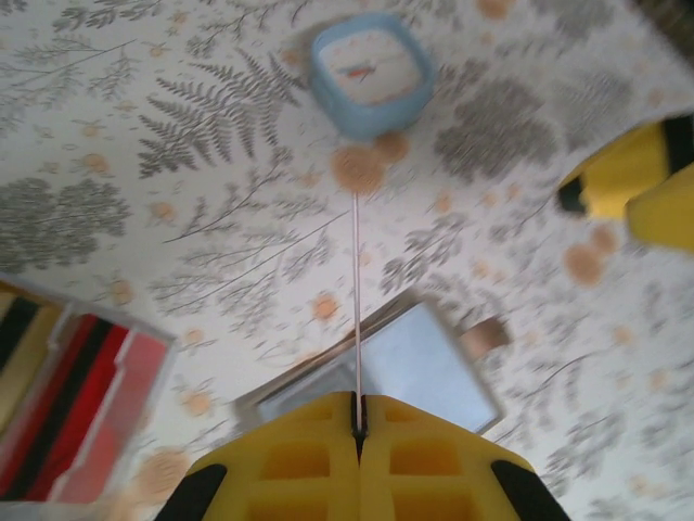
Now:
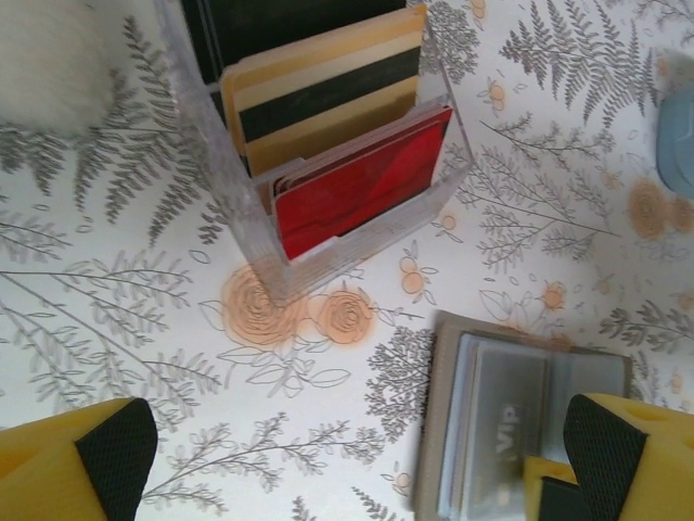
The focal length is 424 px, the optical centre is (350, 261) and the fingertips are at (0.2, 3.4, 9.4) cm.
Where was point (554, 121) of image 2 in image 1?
[226, 182]
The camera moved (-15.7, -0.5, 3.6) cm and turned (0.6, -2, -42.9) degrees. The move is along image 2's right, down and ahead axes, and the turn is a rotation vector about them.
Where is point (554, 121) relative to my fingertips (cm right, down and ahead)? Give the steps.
Match in image 1: (226, 182)
Lens distortion: small
Without the rotation = (226, 182) rotated by (-0.6, 2, 42.9) degrees = (325, 129)
Parallax in x = 325 - 554 = -229 px
Pixels from centre = 325 - 350 = -25 px
Depth = (focal length · move right - pixels from centre · move ahead) / parallax = (424 · (-15.7) - (-25) · 3.6) / (-229) = (-6656.8 - (-90)) / (-229) = -6566.8 / (-229) = 28.7 cm
Right of the camera ≈ 14.0 cm
Down from the camera ≈ -9.6 cm
Offset = (right, down, depth) - fingertips = (14.0, -9.6, 28.7) - (0.2, 3.4, 9.4) = (13.8, -13.0, 19.3) cm
Between the fingers? no
